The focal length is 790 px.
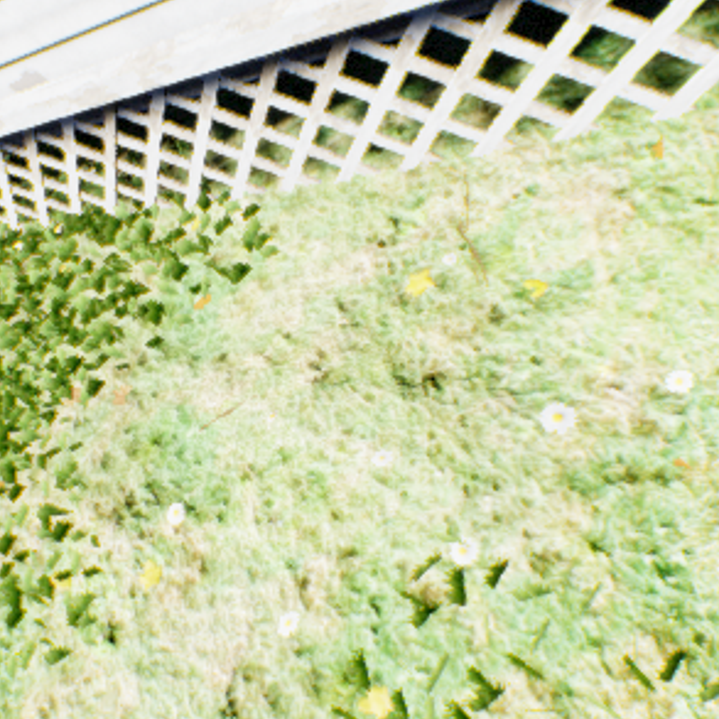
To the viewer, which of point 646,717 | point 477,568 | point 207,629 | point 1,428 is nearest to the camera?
point 646,717

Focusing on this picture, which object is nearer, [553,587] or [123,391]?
[553,587]

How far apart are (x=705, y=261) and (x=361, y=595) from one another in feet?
4.58

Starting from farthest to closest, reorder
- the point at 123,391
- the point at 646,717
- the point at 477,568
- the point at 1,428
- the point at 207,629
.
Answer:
the point at 1,428, the point at 123,391, the point at 207,629, the point at 477,568, the point at 646,717

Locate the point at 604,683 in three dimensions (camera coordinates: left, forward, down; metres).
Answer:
(-0.57, 2.01, 0.79)

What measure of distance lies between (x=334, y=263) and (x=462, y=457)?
3.55ft

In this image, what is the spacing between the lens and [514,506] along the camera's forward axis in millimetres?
2352

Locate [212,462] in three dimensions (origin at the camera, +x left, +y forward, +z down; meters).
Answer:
(0.58, 2.96, 0.40)

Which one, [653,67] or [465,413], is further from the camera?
[653,67]

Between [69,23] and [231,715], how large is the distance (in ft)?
8.23

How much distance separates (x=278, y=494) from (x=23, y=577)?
1200mm

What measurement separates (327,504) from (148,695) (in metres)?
0.88

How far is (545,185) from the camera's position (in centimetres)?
291

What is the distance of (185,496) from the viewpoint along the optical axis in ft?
9.60

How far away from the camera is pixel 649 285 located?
8.29 feet

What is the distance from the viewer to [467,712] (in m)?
2.11

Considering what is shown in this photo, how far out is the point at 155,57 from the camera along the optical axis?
2.79m

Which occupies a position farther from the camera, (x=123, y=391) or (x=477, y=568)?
(x=123, y=391)

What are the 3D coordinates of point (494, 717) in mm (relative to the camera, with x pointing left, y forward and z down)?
(-328, 2074, 922)

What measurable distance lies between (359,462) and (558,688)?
3.03 ft

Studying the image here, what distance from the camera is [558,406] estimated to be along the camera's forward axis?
2.41m

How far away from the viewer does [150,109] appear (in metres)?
3.31

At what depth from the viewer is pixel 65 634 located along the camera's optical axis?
110 inches
